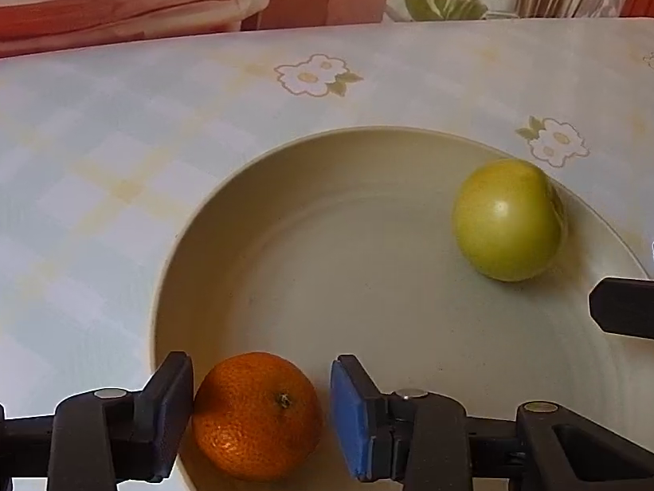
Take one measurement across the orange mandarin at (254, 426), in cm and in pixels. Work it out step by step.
Physical size ≈ 3.6 cm
Edges: (237, 478), (278, 356)
Size in pixels = √((278 − 237)² + (478 − 356)²) = 129 px
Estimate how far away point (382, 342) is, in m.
0.20
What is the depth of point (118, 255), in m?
0.22
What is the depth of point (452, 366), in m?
0.20
